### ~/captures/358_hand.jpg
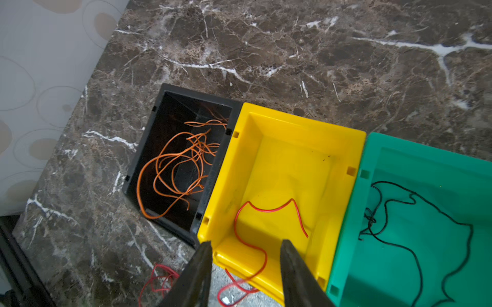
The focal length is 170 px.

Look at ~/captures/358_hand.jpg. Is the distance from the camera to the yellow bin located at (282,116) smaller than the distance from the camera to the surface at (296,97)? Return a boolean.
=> true
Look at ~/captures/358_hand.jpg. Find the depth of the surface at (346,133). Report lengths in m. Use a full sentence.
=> The camera's distance to the surface at (346,133) comes out to 0.151 m.
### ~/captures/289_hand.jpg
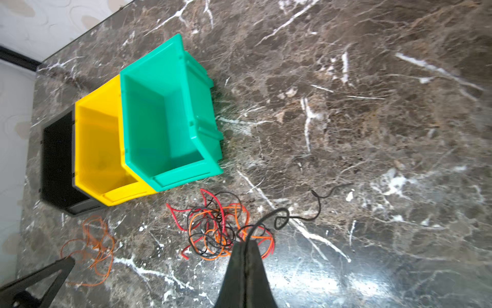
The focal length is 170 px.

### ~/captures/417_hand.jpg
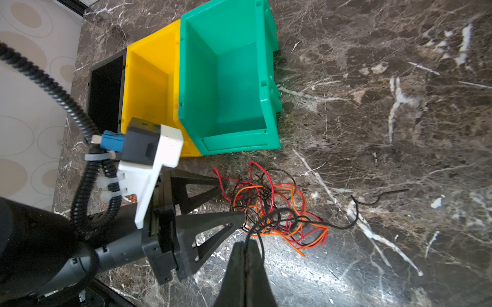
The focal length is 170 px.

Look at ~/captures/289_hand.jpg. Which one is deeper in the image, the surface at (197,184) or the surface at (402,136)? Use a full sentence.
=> Of the surface at (402,136) and the surface at (197,184), the camera is farther from the surface at (197,184).
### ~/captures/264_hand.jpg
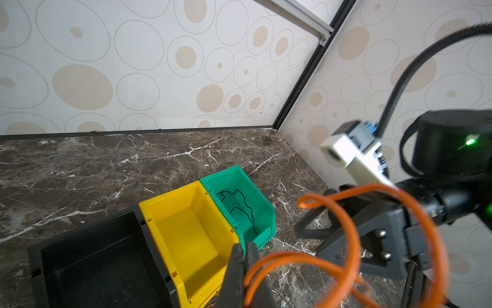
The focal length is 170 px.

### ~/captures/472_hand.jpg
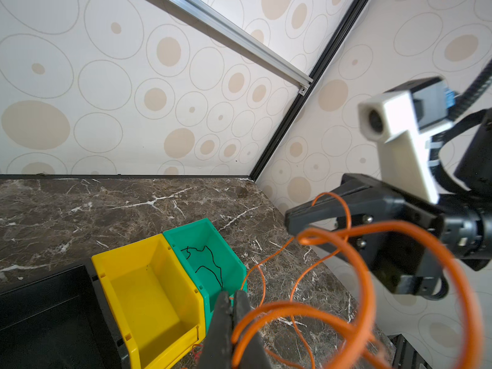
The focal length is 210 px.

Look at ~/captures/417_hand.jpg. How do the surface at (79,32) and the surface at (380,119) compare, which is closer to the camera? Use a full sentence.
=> Between the surface at (79,32) and the surface at (380,119), the lens is nearest to the surface at (380,119).
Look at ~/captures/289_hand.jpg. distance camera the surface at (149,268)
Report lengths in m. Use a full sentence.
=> The z-distance from the camera to the surface at (149,268) is 0.305 m.
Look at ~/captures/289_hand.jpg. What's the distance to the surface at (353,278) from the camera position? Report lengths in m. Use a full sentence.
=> In camera coordinates, the surface at (353,278) has a depth of 0.195 m.
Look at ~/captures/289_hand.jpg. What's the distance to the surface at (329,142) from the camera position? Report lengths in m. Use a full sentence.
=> The distance between the lens and the surface at (329,142) is 0.220 m.
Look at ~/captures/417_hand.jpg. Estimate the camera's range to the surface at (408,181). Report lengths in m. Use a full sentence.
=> The camera's distance to the surface at (408,181) comes out to 0.181 m.
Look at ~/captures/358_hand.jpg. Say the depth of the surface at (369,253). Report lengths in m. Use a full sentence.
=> The distance from the camera to the surface at (369,253) is 0.191 m.
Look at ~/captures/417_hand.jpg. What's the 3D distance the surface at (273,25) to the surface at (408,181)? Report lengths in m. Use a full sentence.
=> Taking depth into account, the surface at (273,25) and the surface at (408,181) are 0.231 m apart.
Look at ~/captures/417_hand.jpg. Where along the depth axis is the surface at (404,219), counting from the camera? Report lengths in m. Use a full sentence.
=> The surface at (404,219) sits 0.180 m from the camera.
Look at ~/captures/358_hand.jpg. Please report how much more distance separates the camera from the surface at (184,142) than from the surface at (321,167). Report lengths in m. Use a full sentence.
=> Relative to the surface at (321,167), the surface at (184,142) is further back by 0.061 m.
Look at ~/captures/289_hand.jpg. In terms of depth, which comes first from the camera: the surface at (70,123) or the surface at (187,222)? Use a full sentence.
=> The nearer to the camera, of the surface at (70,123) and the surface at (187,222), is the surface at (187,222).
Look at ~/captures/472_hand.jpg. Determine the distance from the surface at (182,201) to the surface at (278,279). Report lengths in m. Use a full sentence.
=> A straight line from the surface at (182,201) to the surface at (278,279) would be 0.340 m long.
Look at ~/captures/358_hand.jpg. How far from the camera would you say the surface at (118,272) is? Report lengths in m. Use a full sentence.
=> The distance from the camera to the surface at (118,272) is 0.291 m.
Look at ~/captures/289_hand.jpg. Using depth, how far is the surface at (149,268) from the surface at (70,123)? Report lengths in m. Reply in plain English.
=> Straight-line distance, the surface at (149,268) to the surface at (70,123): 0.312 m.
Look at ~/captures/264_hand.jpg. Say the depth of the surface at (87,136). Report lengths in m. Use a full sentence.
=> Along the camera's viewing axis, the surface at (87,136) is 0.431 m out.
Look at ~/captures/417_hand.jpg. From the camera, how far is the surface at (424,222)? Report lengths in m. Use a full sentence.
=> The camera's distance to the surface at (424,222) comes out to 0.173 m.
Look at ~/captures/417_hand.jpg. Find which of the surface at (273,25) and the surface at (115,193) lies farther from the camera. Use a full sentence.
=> Comparing the surface at (273,25) with the surface at (115,193), the object at greater depth is the surface at (273,25).
